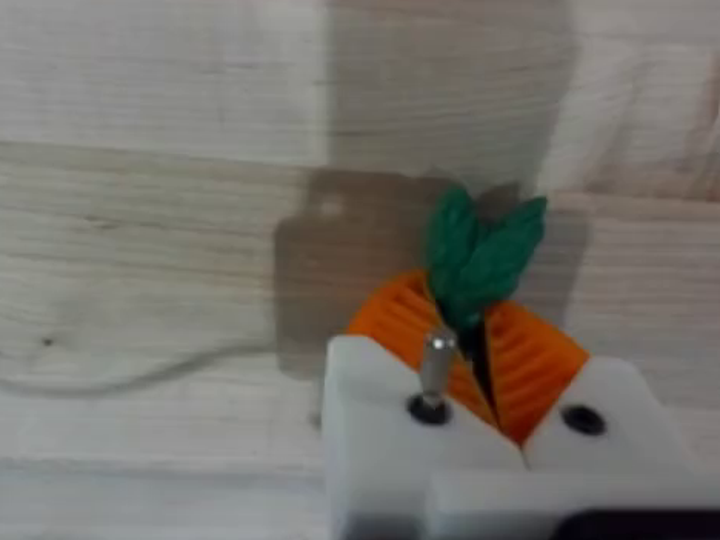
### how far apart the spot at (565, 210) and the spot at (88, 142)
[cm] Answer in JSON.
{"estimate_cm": 15.2}

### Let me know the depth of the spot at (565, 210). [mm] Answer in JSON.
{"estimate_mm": 192}

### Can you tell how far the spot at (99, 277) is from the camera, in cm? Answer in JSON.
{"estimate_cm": 18.2}

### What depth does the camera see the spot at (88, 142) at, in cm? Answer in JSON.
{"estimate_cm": 15.9}

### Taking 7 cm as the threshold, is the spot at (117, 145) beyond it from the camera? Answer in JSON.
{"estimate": true}

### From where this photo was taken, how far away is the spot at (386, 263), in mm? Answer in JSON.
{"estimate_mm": 194}

